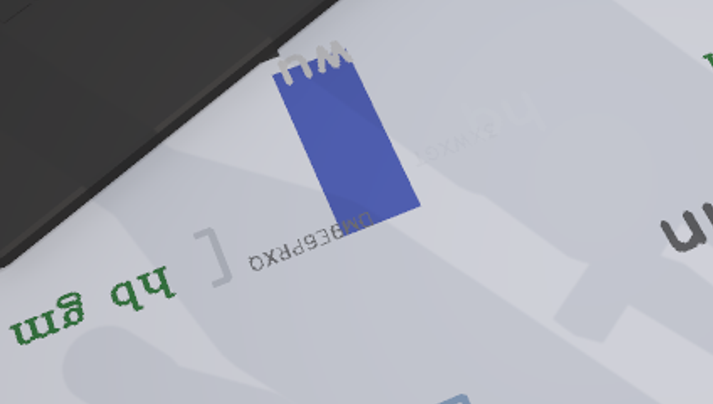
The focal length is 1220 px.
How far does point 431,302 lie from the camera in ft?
1.757

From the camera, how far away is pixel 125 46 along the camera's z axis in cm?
60.1

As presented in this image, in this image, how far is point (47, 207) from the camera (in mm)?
563

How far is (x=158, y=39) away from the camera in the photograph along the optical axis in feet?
1.971

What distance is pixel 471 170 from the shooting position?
56.4 cm

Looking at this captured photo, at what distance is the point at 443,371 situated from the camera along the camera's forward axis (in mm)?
520

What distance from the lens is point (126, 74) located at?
1.945 ft
